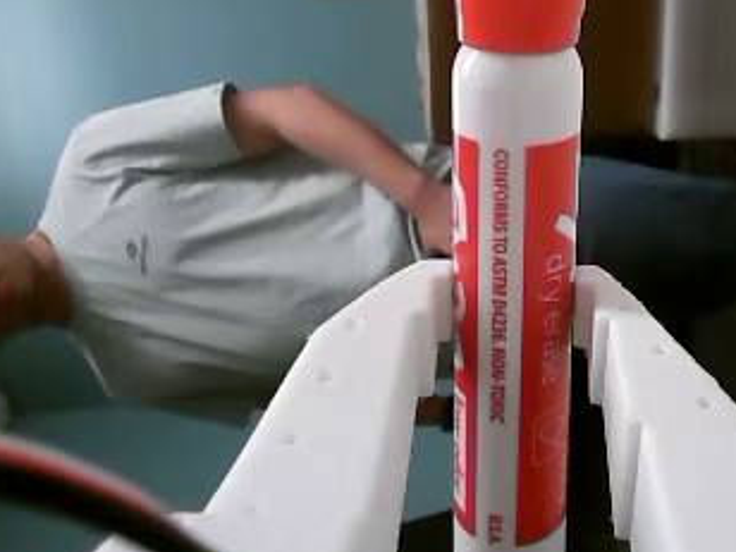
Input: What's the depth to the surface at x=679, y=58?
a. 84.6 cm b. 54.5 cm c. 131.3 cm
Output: a
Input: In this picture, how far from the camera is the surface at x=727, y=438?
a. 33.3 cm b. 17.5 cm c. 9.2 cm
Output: c
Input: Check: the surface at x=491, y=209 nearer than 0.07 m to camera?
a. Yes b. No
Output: b
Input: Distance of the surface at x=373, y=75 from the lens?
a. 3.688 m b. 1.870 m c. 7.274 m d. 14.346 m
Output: a
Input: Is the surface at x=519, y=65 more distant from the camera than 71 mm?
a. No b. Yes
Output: b
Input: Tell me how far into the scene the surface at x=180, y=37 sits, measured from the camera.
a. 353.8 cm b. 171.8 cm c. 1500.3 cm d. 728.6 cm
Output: a
